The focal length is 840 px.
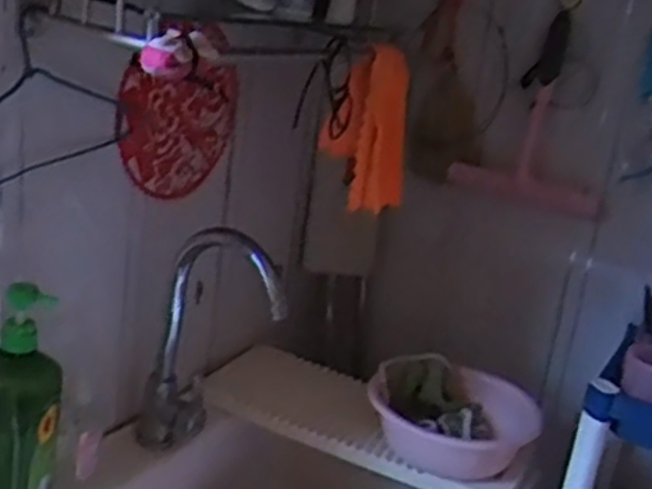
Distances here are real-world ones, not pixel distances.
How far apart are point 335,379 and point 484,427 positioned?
232 millimetres

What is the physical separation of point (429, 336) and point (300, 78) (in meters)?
0.603

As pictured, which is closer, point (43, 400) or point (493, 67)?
point (43, 400)

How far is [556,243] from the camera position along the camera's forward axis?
1.390 metres

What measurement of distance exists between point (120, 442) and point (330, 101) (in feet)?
1.702

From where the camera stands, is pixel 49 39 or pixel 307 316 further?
pixel 307 316

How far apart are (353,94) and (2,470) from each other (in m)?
0.581

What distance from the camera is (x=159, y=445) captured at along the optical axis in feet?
3.682

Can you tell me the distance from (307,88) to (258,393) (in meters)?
0.456

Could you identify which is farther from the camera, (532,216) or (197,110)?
(532,216)

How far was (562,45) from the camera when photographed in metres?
1.269

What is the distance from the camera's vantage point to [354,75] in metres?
1.032

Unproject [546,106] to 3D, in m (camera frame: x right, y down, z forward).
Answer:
(0.342, -0.214, 1.314)

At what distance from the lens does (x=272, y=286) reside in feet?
3.137

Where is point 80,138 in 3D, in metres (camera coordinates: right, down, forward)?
(-0.268, -0.116, 0.912)

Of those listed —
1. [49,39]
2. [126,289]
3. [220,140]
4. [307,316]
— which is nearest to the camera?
[49,39]

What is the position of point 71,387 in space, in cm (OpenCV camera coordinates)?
(-28.2, 15.9, 93.3)

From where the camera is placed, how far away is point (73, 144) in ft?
2.974

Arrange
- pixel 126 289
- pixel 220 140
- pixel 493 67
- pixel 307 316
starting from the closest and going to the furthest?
pixel 126 289, pixel 220 140, pixel 493 67, pixel 307 316

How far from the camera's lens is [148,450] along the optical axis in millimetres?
1121

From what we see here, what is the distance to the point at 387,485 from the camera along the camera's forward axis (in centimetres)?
113.6

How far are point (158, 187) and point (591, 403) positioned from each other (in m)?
0.607

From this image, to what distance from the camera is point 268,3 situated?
973mm
